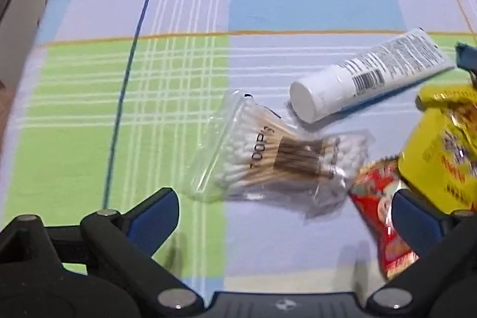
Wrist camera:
Grasp planning: width of the white tube?
=> 2.9 cm.
Who is nearer to the camera, the yellow snack packet at (x=452, y=156) or the white tube?
=> The yellow snack packet.
